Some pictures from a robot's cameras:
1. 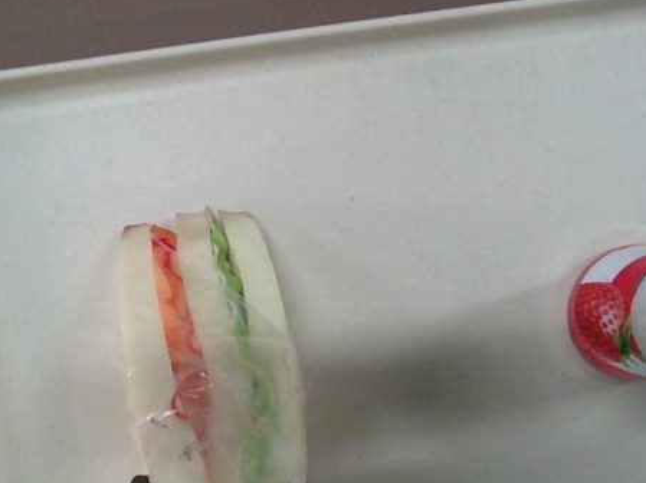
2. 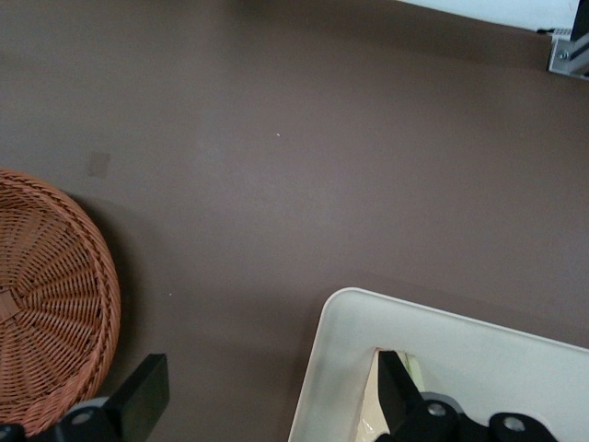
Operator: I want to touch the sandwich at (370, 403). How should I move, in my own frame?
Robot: right: 9.4 centimetres, down: 18.0 centimetres, forward: 20.2 centimetres
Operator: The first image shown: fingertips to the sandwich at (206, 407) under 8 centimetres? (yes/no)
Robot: yes
